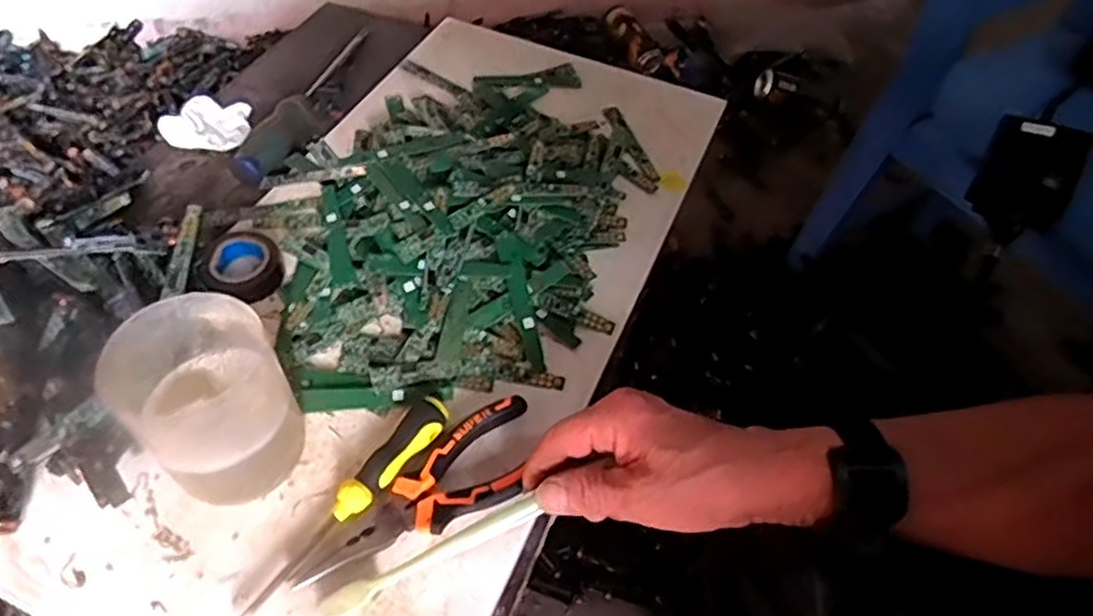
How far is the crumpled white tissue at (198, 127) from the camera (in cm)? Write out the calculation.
Opposite edges: (156, 121), (251, 127)
True size across the view ≈ 8.1 cm
Size in pixels = √((251 - 156)² + (127 - 121)²) = 95 px
Focal length ≈ 710 px
Distance = focal length · true size / size in pixels = 710 · 8.1 / 95 = 60.5 cm
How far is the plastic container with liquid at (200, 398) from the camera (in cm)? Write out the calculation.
Opposite edges: (136, 312), (285, 479)
True size across the view ≈ 12.1 cm
Size in pixels = √((285 - 136)² + (479 - 312)²) = 224 px
Distance = focal length · true size / size in pixels = 710 · 12.1 / 224 = 38.4 cm
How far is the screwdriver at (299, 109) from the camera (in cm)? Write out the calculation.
Opposite edges: (233, 154), (369, 34)
True size across the view ≈ 16.1 cm
Size in pixels = √((369 - 233)² + (154 - 34)²) = 181 px
Distance = focal length · true size / size in pixels = 710 · 16.1 / 181 = 63.2 cm
